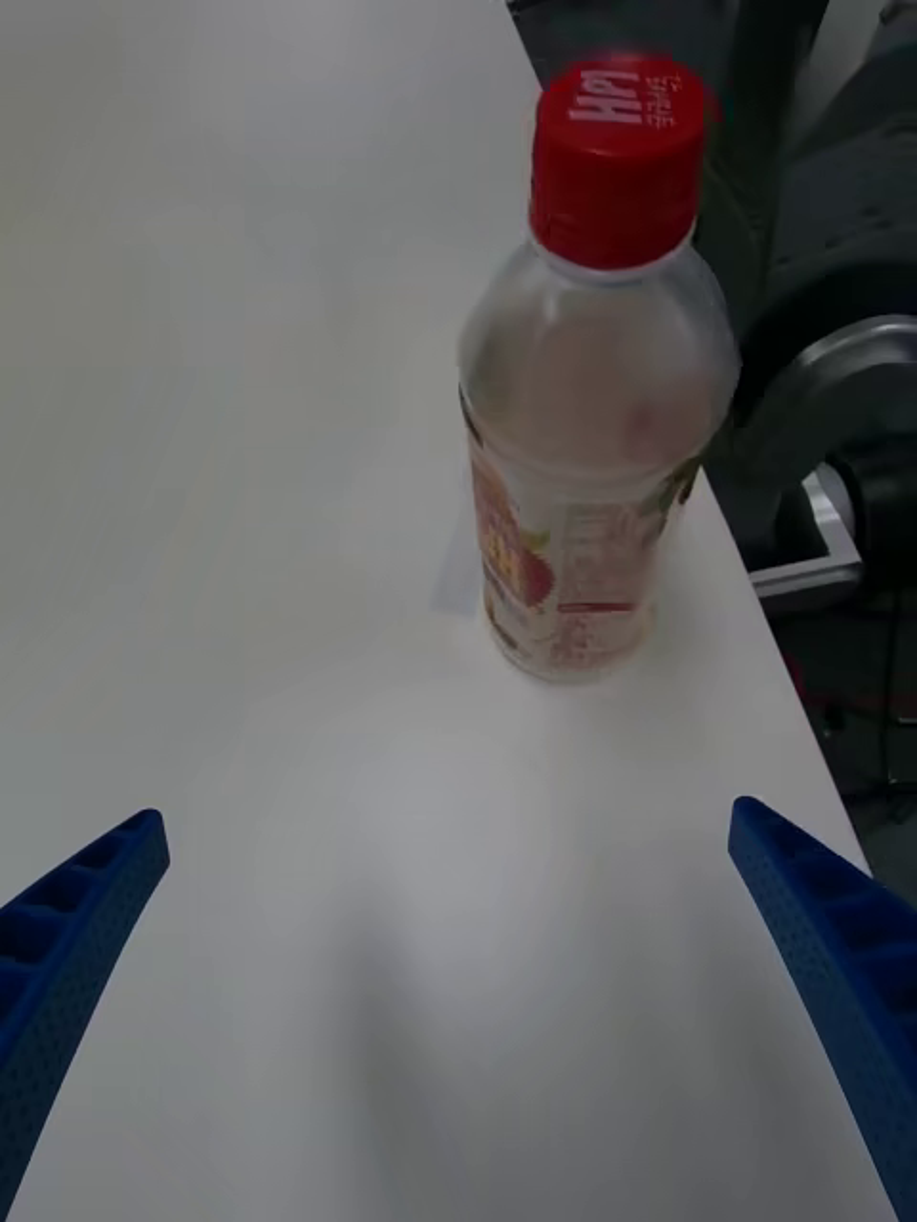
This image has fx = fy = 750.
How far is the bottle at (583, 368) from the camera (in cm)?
17.7
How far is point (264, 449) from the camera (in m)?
0.36
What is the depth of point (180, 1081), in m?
0.26
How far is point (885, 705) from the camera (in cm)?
85.6
